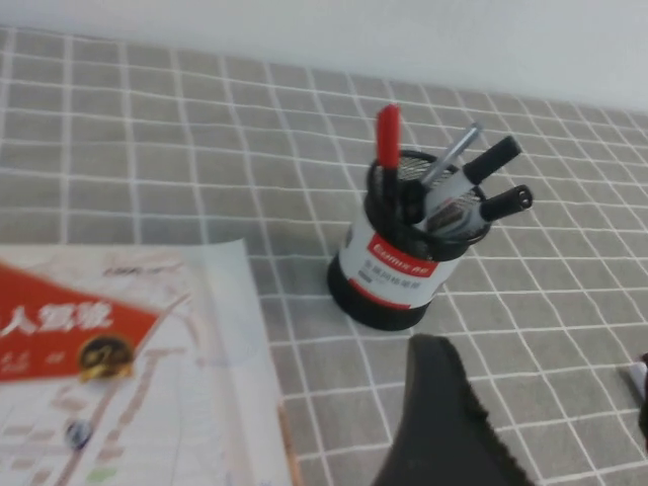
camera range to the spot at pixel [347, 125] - 64.0 centimetres
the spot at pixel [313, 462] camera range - 36.5 centimetres
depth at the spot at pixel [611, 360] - 50.2 centimetres
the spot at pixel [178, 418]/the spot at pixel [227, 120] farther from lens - The spot at pixel [227, 120]
